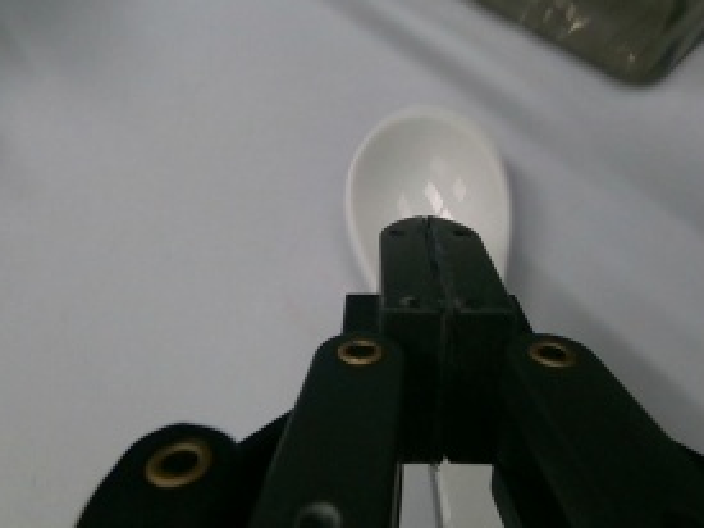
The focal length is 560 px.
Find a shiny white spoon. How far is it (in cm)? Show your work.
Location: (426, 170)
Endpoints: (347, 199), (508, 187)
Apparent size = √((508 − 347)² + (199 − 187)²) = 161 px
True size ≈ 4.3 cm
Distance from the camera = focal length × true size ÷ apparent size = 560 × 4.3 ÷ 161 = 15.0 cm
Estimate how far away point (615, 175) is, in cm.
15.2
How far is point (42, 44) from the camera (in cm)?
25.5
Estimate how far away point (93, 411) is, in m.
0.154
